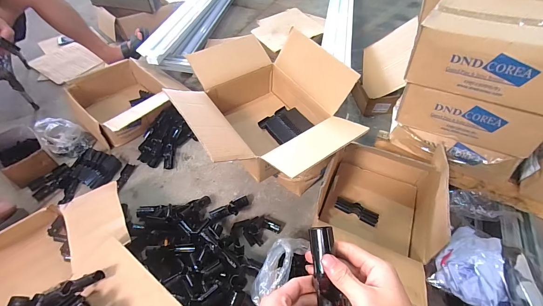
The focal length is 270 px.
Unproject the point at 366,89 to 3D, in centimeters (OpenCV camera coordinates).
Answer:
(39.8, -26.7, 113.9)

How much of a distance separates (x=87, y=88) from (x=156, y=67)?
29.1cm

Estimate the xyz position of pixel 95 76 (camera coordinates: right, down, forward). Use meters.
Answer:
(-0.743, -0.322, 1.146)

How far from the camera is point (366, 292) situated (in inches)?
10.90

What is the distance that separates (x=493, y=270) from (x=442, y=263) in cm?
10.4

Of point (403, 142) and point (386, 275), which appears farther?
point (403, 142)

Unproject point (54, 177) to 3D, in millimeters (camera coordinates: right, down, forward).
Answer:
(-764, 88, 953)

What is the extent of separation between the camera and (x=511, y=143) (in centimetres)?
64.6

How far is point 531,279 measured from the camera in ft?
2.102

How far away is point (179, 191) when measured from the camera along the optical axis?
3.065 feet

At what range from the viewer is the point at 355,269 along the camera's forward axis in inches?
12.71

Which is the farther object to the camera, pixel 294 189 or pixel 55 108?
pixel 55 108

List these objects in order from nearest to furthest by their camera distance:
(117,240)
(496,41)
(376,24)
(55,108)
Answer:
(496,41), (117,240), (55,108), (376,24)

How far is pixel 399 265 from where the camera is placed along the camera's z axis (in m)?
0.627

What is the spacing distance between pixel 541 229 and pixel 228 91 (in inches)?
39.94

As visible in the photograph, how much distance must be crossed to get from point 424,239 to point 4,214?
1.195m

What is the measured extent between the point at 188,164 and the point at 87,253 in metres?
0.431

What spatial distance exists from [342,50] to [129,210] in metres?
1.009

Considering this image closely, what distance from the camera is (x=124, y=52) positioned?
4.161 feet

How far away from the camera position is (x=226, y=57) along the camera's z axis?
88.5cm

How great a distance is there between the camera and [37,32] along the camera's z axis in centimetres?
145.5

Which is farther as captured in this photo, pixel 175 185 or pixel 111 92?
pixel 111 92

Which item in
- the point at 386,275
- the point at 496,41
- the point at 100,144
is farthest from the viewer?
the point at 100,144
